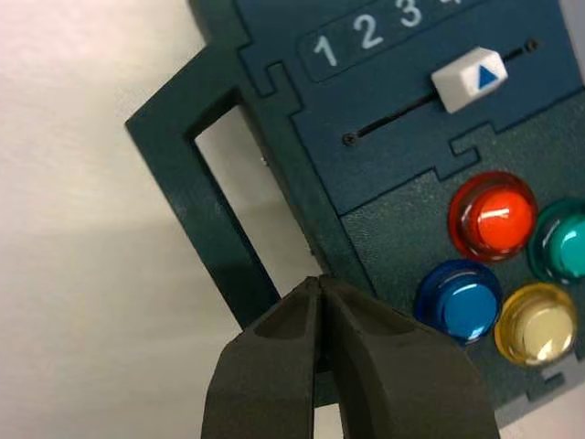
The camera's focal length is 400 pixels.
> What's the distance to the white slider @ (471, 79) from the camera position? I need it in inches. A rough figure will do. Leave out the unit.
5
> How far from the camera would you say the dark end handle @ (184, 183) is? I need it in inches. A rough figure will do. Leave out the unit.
5
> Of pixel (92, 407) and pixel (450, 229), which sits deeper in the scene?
pixel (92, 407)
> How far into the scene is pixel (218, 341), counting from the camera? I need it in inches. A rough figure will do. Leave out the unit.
9
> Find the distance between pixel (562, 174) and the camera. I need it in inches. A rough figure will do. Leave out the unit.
6
